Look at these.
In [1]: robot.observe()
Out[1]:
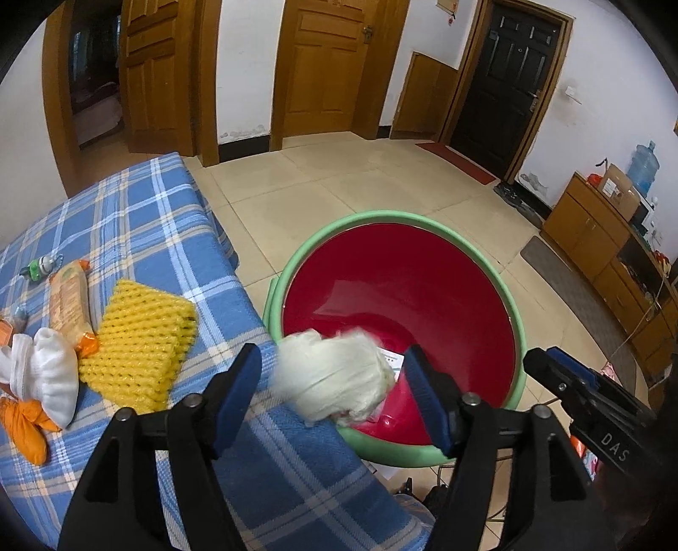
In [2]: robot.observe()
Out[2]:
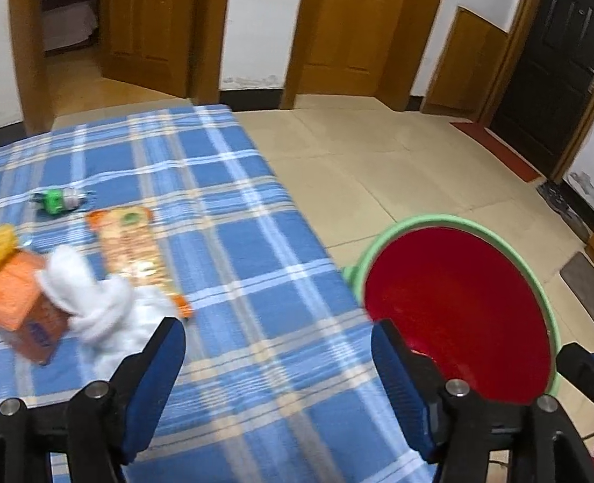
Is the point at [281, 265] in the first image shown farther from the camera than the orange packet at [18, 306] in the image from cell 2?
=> yes
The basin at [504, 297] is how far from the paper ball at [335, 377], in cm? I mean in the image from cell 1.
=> 21.3cm
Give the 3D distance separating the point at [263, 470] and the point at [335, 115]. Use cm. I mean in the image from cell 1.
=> 228.5cm
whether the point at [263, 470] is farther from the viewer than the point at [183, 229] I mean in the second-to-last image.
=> no
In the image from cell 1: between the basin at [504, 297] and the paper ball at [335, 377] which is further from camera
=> the basin
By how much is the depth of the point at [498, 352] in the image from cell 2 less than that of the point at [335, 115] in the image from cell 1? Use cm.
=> 150.4cm
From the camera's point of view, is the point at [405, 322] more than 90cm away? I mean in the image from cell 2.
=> no
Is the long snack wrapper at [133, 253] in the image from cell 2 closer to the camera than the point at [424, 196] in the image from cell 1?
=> yes
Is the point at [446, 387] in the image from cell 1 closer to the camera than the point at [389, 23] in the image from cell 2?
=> yes
